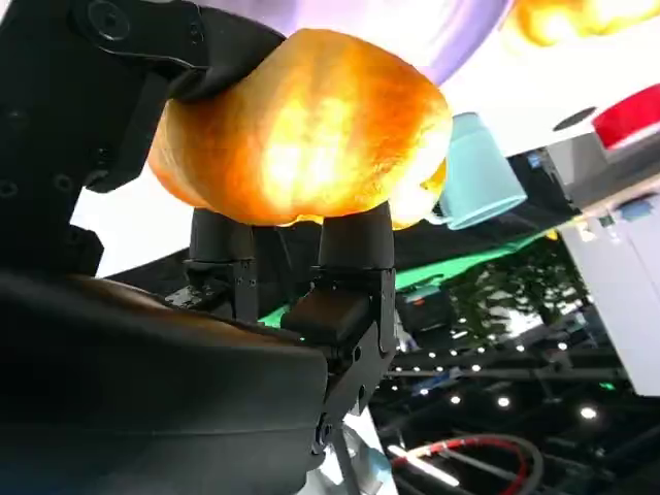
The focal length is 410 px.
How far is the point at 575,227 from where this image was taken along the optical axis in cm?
200.2

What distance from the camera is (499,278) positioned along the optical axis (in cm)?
379.7

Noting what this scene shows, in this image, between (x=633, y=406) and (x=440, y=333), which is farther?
(x=633, y=406)

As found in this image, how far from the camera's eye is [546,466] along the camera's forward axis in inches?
149.00

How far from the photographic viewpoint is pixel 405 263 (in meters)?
0.853

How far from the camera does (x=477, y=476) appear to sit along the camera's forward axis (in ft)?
14.031

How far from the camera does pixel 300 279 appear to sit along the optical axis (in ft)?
2.640

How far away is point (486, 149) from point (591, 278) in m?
2.104

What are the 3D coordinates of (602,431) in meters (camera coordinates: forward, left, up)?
(3.843, -2.620, -1.736)

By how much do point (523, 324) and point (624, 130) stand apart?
12.205 ft

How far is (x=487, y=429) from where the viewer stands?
5.005 metres

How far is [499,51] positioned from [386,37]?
0.389 feet

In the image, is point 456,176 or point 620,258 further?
point 620,258

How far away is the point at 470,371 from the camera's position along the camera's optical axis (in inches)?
207.00

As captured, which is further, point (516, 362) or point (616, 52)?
point (516, 362)

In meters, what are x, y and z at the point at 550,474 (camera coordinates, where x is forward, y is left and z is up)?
(3.686, -2.028, -2.066)

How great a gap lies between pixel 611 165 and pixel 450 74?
1.723 meters
